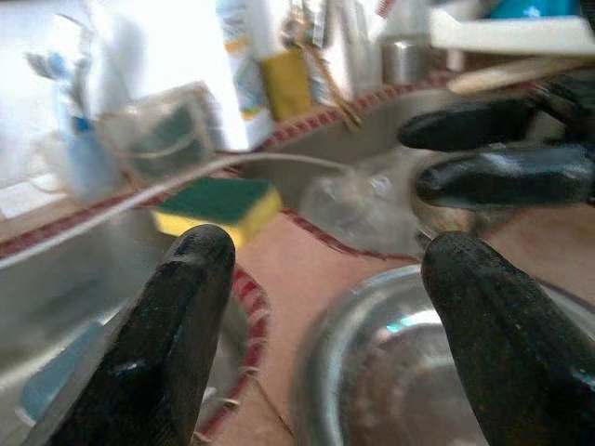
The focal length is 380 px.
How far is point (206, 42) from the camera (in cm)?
40.9
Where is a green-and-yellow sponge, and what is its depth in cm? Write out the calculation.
Location: (236, 204)
Edges: (154, 210), (274, 214)
Size in pixels = √((274 - 154)² + (214 - 210)²) = 120 px
Real size ≈ 10.8 cm
Depth = focal length · real size / size in pixels = 380 · 10.8 / 120 = 34.2 cm
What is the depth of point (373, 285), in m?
0.20
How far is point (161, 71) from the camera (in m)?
0.47
